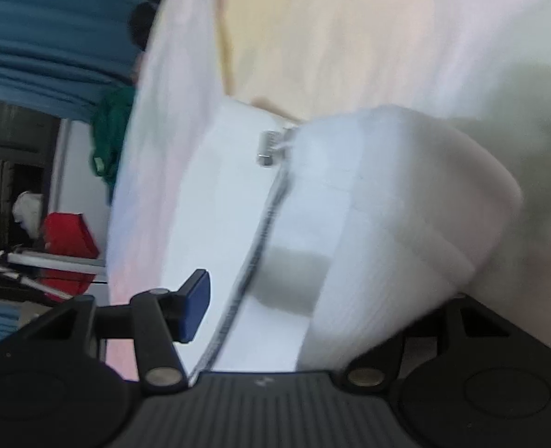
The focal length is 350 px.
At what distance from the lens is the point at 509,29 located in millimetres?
90

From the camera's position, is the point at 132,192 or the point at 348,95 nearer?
the point at 348,95

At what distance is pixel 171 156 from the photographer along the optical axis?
38.8 centimetres

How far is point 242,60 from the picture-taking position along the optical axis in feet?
0.875

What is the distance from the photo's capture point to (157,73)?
46.5cm

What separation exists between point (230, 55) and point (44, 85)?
153.4cm

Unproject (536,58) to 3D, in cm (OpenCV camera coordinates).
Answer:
(9.0, -5.4, 8.2)

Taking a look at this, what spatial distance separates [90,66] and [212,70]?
149.0cm

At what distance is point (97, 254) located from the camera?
141.9 centimetres

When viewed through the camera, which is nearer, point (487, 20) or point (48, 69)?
point (487, 20)

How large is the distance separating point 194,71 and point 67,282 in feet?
4.277

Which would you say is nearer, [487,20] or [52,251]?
[487,20]

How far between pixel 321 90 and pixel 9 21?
180.0 centimetres

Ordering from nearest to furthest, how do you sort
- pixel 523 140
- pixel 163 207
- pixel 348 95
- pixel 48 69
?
pixel 523 140 → pixel 348 95 → pixel 163 207 → pixel 48 69

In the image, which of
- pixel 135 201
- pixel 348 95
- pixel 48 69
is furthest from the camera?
pixel 48 69

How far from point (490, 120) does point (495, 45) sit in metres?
0.030

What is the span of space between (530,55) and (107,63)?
177.1 centimetres

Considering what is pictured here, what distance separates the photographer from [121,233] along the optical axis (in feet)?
1.757

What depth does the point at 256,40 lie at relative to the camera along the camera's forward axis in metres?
0.253

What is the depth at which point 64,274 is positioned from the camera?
4.183ft

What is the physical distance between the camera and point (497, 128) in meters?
0.100

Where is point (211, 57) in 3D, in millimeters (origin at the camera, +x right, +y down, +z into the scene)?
(-64, -168, 317)

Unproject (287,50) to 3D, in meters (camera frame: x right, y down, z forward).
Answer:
(0.009, -0.118, 0.216)
